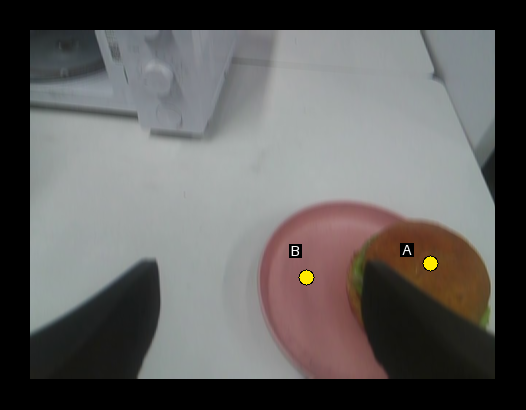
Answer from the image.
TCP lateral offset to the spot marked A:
Right: 0.138m.
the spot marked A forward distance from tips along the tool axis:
0.149m.
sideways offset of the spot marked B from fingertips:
Right: 0.051m.
